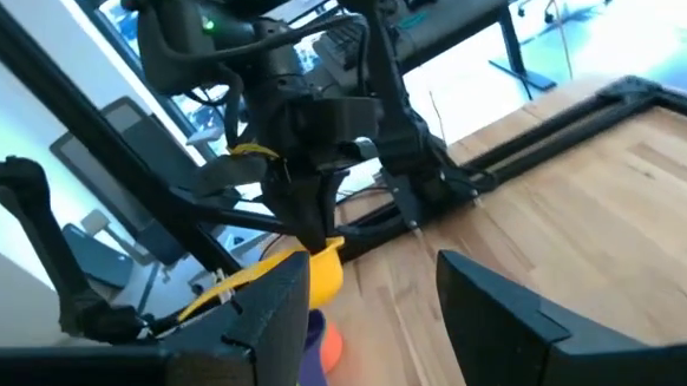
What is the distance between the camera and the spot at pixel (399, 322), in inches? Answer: Approx. 20.2 in
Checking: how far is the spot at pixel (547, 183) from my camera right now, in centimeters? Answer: Approx. 57.9 cm
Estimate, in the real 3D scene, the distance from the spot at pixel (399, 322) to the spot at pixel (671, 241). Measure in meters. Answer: Approx. 0.328 m
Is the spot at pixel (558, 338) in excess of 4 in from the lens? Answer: No
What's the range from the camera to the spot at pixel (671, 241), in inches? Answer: Approx. 16.8 in
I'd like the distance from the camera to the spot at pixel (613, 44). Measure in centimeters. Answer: Approx. 237.4 cm
